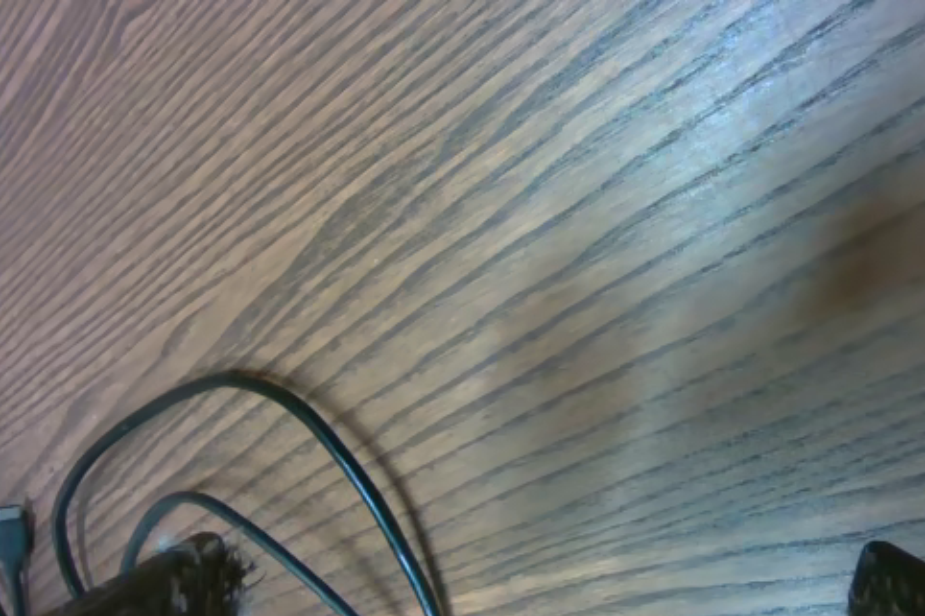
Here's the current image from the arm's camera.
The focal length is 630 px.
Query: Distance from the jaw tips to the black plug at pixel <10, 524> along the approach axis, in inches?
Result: To be level with the black plug at pixel <10, 524>, the gripper must still advance 5.7 in.
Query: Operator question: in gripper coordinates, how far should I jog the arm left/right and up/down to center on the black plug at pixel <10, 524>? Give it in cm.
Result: To line the gripper up with the black plug at pixel <10, 524> in its own frame, it should move 24.4 cm left and 11.8 cm down.
